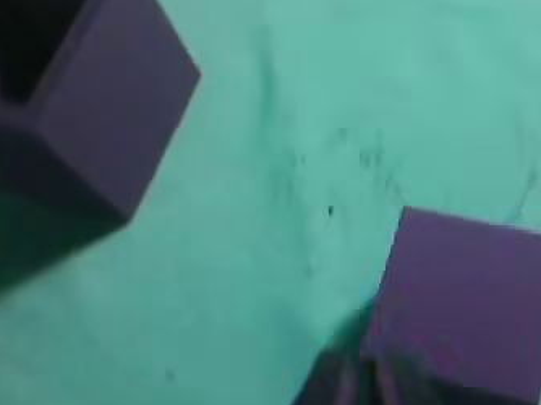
Distance, please: fingertips to the small purple cube seen at (470, 302).
A. 13 cm B. 99 cm C. 25 cm D. 50 cm
A

Is the big dark box seen at (28, 68) beyond where the jaws end up after a 50 cm advance along their pointing direction?
A. Yes B. No
B

Give the lateral move that would center the gripper on the big dark box seen at (28, 68).
A. 14 cm right B. 14 cm left
B

